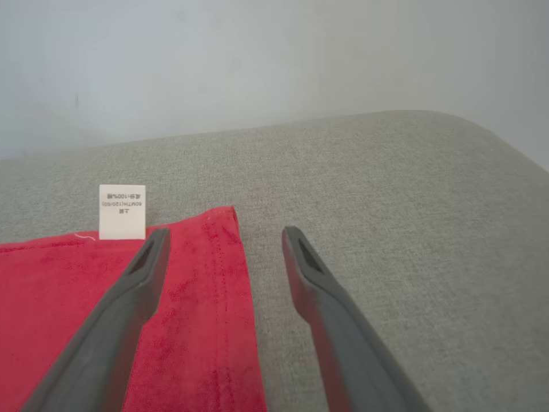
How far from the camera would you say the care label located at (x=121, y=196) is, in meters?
Roughly 0.162 meters from the viewpoint.
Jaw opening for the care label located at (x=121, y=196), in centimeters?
Just about 2.6 centimeters.
